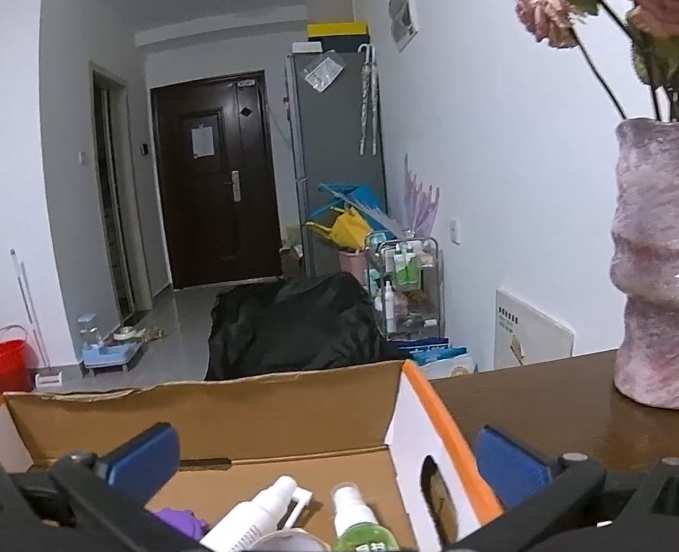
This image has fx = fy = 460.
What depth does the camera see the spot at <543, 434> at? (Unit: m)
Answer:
The spot at <543, 434> sits about 0.31 meters away.
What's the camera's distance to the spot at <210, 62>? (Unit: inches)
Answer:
The spot at <210, 62> sits about 163 inches away.
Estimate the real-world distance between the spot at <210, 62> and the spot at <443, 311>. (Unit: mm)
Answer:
Around 3650 millimeters, point to point.
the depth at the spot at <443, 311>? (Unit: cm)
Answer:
Around 191 centimeters.
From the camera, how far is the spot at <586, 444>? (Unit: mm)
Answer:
Estimated at 290 millimeters.
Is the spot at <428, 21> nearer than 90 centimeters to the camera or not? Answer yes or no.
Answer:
No
